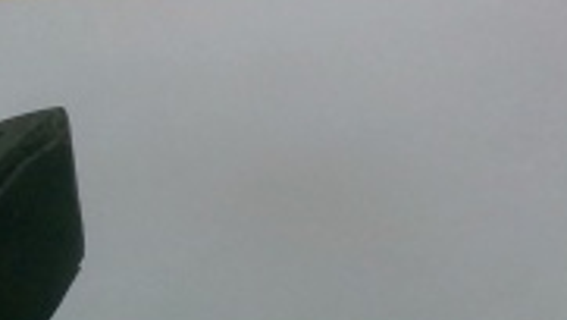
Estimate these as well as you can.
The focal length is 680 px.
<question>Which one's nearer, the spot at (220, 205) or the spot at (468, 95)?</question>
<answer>The nearer one is the spot at (220, 205).</answer>
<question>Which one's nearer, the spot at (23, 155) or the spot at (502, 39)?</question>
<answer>The nearer one is the spot at (23, 155).</answer>
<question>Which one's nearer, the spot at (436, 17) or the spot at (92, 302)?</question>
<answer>The nearer one is the spot at (92, 302).</answer>
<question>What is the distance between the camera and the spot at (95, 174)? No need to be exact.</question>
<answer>26 cm, roughly.</answer>
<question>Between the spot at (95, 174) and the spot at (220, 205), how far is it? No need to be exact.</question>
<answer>Around 5 cm, point to point.</answer>
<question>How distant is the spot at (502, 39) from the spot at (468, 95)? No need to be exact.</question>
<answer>That's roughly 7 cm.</answer>
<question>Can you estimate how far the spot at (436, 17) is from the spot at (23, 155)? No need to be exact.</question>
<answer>Close to 33 cm.</answer>
